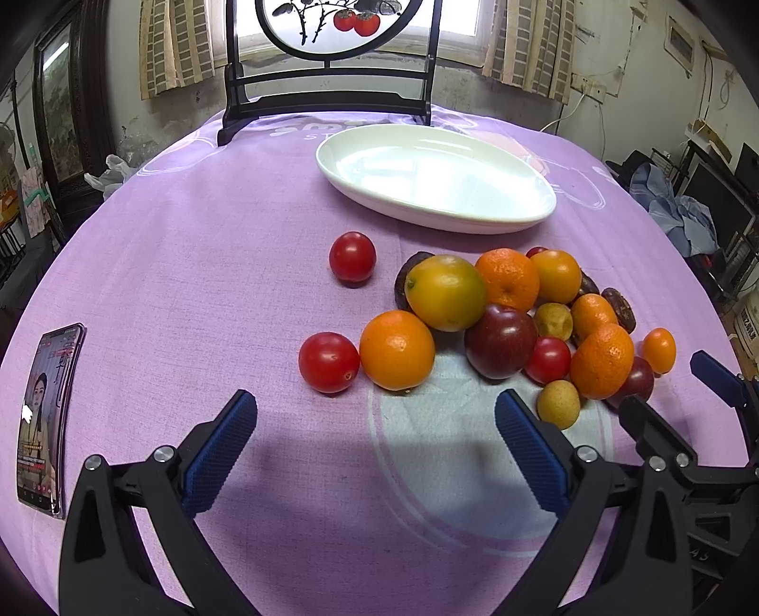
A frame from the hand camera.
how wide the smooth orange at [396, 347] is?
3.5 centimetres.
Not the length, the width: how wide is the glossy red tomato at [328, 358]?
2.9 centimetres.
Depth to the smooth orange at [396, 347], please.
13.1 centimetres.
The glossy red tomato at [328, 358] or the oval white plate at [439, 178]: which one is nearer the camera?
The glossy red tomato.
